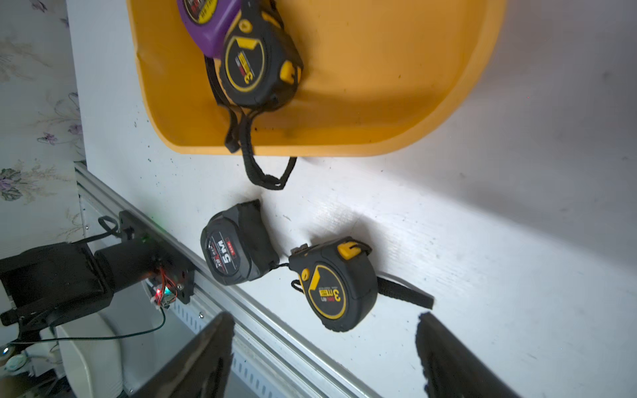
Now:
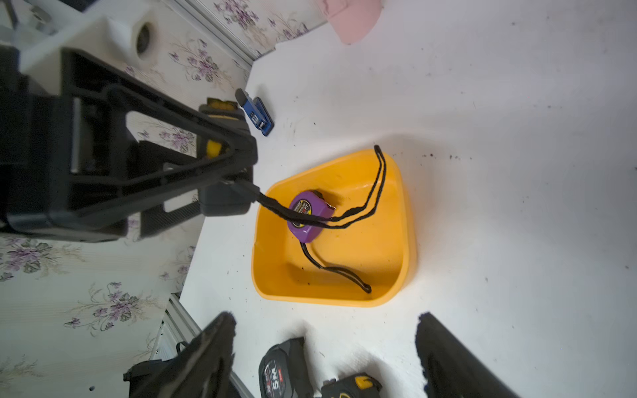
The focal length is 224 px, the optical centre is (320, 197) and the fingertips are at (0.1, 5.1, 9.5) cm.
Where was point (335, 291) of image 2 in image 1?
[301, 136]
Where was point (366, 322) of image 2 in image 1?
[351, 173]
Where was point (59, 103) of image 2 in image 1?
out of view
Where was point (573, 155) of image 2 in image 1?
out of view
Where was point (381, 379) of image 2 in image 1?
[370, 242]
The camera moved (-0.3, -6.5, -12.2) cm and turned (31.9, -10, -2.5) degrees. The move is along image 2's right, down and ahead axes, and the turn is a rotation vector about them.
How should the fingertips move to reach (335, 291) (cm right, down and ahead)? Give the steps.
Match in image 1: (301, 136)
Lens distortion: small, but non-square pixels can throw off triangulation
Depth by eye: about 30.8 cm
Right of the camera: about 2.1 cm
Down from the camera: about 12.0 cm
From the fingertips = (right, down, depth) - fingertips = (2.1, 12.0, 30.8) - (0.1, 5.1, 9.5) = (2.0, 6.9, 21.3) cm
Between the fingers? no
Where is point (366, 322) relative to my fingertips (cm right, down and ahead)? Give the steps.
Match in image 1: (351, 173)
Lens distortion: small
Corrected for the turn = (351, 173) rotated by (-31.9, 10, 2.5) degrees = (397, 310)
Shift in x = 397 - 366 = 31 px
Pixels from centre = 397 - 320 = 77 px
Depth = (focal length * move right - pixels from centre * move ahead) / shift = (224 * (-0.3) - 77 * (-12.2)) / 31 = (-67.2 - (-939.4)) / 31 = 872.2 / 31 = 28.1 cm
Right of the camera: about 5.7 cm
Down from the camera: about 14.6 cm
From the fingertips = (right, down, depth) - fingertips = (5.7, 14.6, 28.1) - (0.1, 5.1, 9.5) = (5.6, 9.5, 18.6) cm
Between the fingers? no
